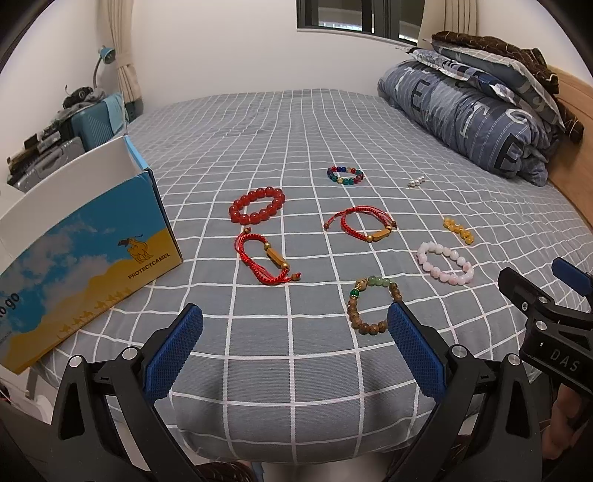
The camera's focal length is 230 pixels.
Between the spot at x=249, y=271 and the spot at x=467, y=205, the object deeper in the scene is the spot at x=467, y=205.
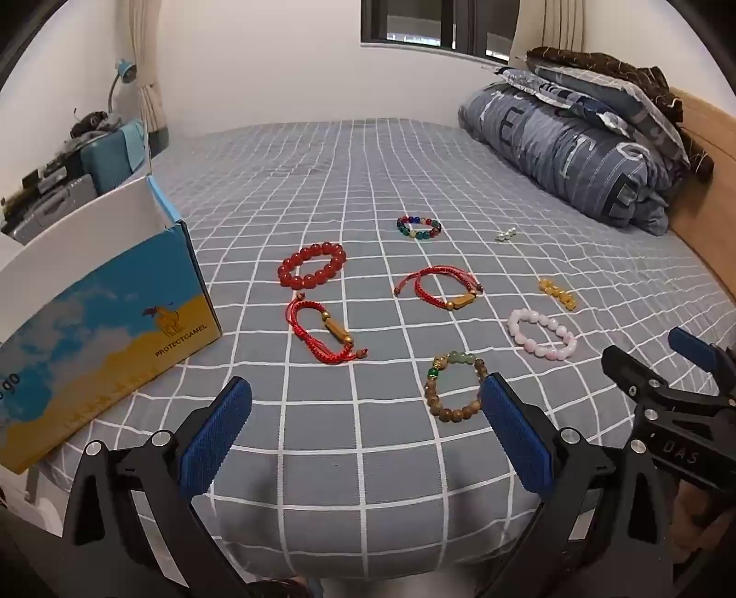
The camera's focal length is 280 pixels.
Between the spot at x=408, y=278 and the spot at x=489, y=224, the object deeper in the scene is the spot at x=489, y=224.
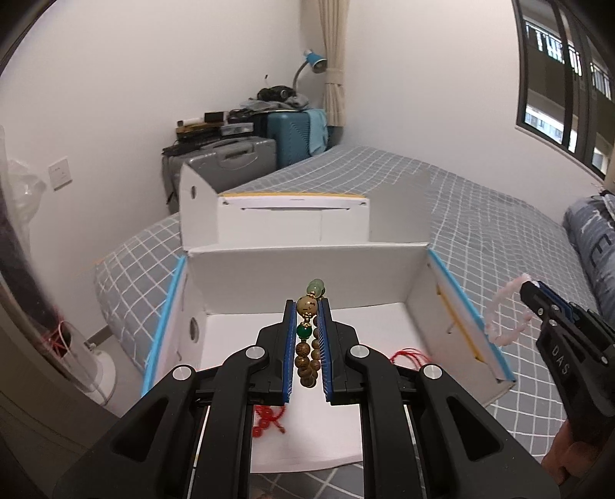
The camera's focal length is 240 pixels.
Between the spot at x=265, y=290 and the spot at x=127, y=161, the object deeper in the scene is the spot at x=127, y=161.
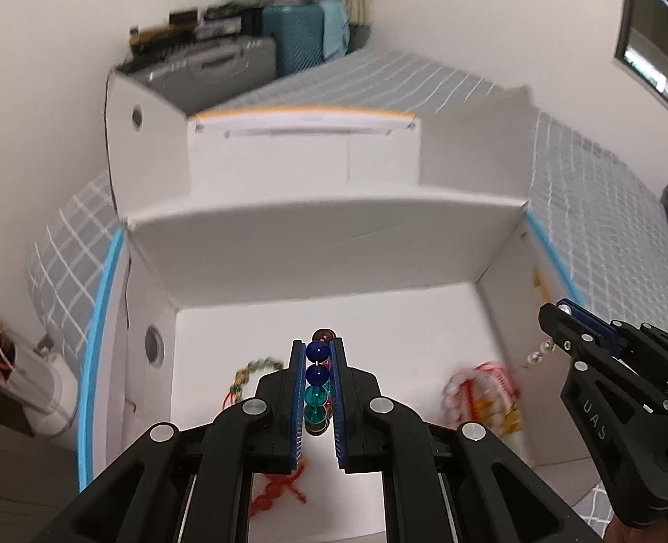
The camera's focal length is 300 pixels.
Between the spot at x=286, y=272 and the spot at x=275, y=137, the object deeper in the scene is the spot at x=275, y=137.
